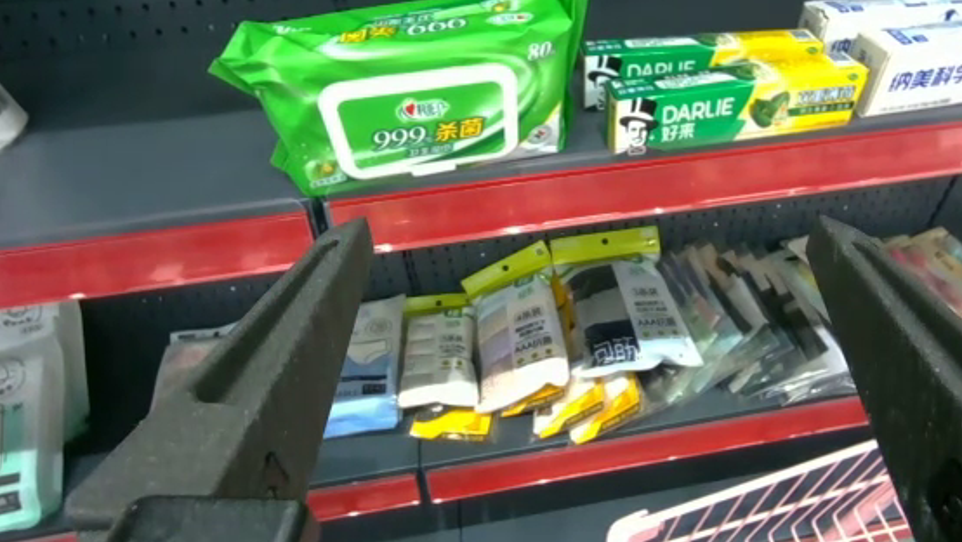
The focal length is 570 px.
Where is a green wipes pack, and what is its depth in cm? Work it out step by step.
Position in the image: (407, 92)
Endpoints: (264, 111), (571, 66)
Size in the image = sqrt((571 - 264)^2 + (111 - 66)^2) = 310 px
Physical size ≈ 18.9 cm
Depth = focal length * physical size / size in the image = 570 * 18.9 / 310 = 34.8 cm
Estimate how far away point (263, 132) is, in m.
0.449
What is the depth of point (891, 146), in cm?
44.1
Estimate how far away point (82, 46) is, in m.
0.540
